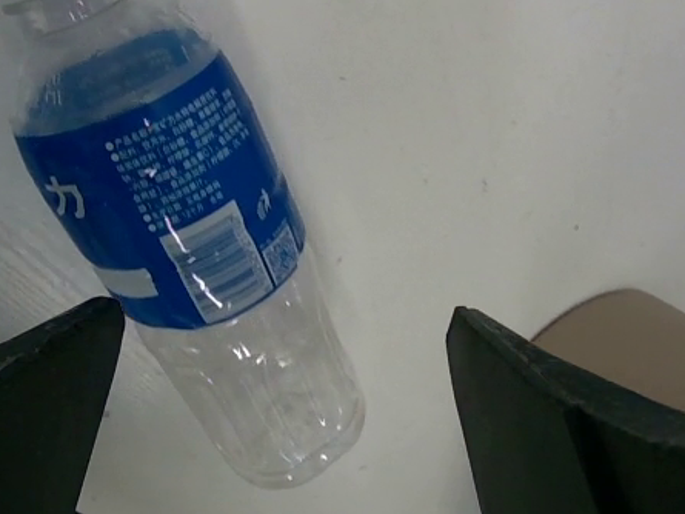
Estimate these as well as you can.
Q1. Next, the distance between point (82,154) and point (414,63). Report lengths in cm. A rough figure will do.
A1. 14 cm

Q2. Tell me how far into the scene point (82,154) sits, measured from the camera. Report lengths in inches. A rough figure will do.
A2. 5 in

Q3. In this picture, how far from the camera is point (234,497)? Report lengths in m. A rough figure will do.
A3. 0.32 m

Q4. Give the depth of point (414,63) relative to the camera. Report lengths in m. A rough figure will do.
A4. 0.23 m

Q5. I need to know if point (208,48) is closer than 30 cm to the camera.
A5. yes

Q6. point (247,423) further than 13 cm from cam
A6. yes

